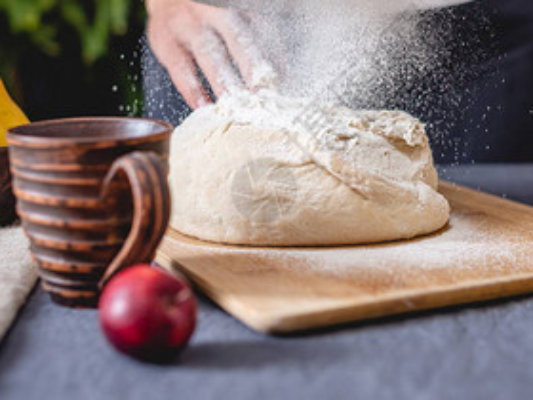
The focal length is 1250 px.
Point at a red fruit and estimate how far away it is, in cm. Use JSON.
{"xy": [147, 313], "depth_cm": 65.8}
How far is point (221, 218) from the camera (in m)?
0.857
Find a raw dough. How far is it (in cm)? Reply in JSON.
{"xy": [301, 174], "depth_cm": 85.9}
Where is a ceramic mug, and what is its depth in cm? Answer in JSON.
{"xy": [90, 199], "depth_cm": 72.6}
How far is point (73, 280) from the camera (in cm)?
74.3
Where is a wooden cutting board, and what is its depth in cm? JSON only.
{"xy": [408, 267], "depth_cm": 79.5}
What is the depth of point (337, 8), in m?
0.929
